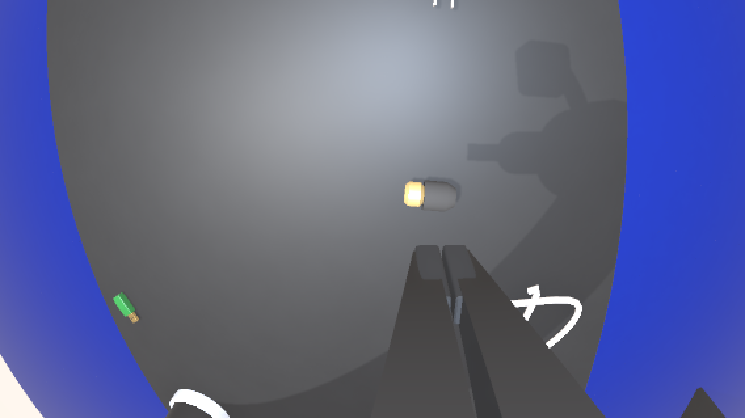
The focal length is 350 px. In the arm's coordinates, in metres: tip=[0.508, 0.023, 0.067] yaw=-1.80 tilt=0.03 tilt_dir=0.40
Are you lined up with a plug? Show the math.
Plug: at (430, 195)
Spot straight below the gripper: (419, 160)
Gap right in the image ~ 0.008 m
Gap up in the image ~ -0.021 m
Image right, in the arm's axes = (cos(yaw), sin(yaw)) = (cos(-1.80), sin(-1.80)) = (-0.227, -0.974)
Image up, in the arm's axes = (-sin(yaw), cos(yaw)) = (0.974, -0.227)
Move = gap right * image right + gap up * image up = 0.008 * (-0.227, -0.974) + (-0.021) * (0.974, -0.227) = (-0.022, -0.003) m
Target = tip + move = (0.508, 0.023) + (-0.022, -0.003) = (0.486, 0.020) m
Distance to move = sqrt((-0.022)**2 + (-0.003)**2) = 0.022 m
Lined up (within 0.02 m)? 0.022 >= 0.02, so no
